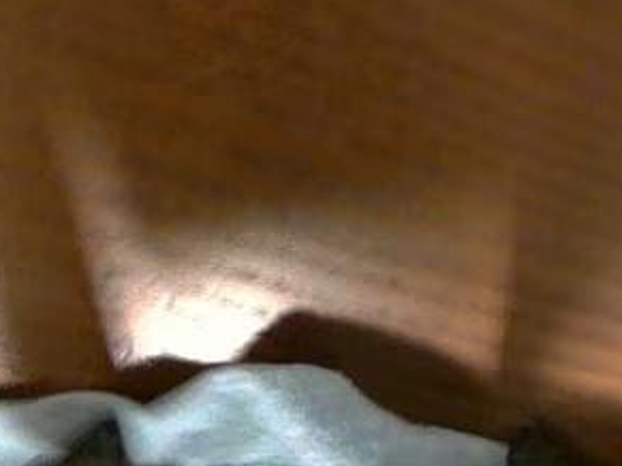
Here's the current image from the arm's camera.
**Question:** How far away from the viewer does the surface at (507, 368) sit (mm)? Number only.
**Answer:** 100

**Question:** From this vantage point, how far off is the surface at (219, 88) (mm)? Number only.
**Answer:** 76

**Question:** Camera-to-surface at (479, 411) range (mm)? Number only.
**Answer:** 103

**Question:** What is the true 3D distance from the surface at (507, 368) to the surface at (219, 88) (mm)? Number only.
**Answer:** 57

**Question:** Estimate the distance from the camera to the surface at (537, 169). I need it in mm. Number only.
**Answer:** 85

**Question:** What's the depth to the surface at (35, 445) (mm)? Number only.
**Answer:** 89

**Question:** What distance is the surface at (561, 131) from the camera at (mm)? Number only.
**Answer:** 83

